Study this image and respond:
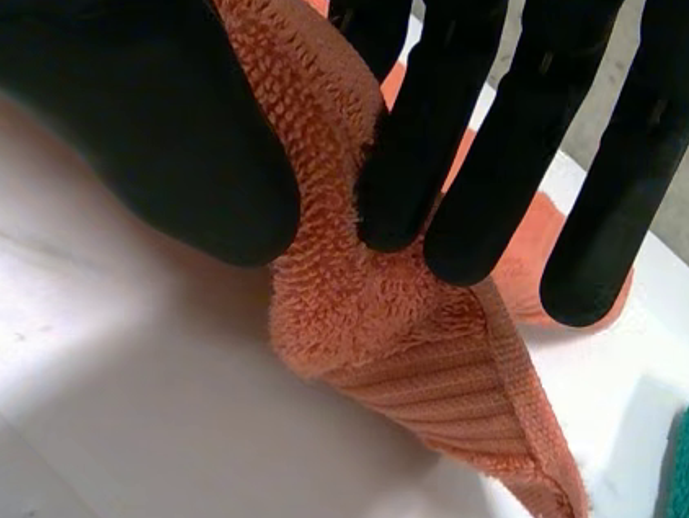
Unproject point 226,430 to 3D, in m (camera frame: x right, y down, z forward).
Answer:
(-0.032, 0.047, 0.176)

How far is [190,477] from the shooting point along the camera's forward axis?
16.1 centimetres

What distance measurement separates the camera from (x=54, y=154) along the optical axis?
21.2cm

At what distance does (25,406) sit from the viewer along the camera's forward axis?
151 millimetres

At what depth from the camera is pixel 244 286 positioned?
21.5 cm

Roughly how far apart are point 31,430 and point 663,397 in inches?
12.45

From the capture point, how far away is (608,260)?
11.7 cm

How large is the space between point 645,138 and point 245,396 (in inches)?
4.96

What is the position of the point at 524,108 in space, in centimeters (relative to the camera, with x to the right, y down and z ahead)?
(3.6, -2.9, 12.7)

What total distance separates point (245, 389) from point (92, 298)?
50mm

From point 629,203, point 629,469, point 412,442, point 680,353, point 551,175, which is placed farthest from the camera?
point 551,175

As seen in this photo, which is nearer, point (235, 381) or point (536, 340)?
point (235, 381)

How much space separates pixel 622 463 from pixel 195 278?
0.20 metres

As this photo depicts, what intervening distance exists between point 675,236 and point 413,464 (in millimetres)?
468

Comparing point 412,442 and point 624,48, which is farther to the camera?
point 624,48

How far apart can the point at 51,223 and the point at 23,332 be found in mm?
41

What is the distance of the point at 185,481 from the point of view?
0.16 metres

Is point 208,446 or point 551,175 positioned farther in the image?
point 551,175

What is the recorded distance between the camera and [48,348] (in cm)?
16.4

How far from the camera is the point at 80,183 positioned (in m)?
0.21

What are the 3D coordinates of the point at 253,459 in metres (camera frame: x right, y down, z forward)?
(-0.025, 0.055, 0.174)

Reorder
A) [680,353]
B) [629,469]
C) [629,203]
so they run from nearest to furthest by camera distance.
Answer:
[629,203] < [629,469] < [680,353]

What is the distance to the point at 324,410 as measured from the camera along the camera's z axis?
199 millimetres
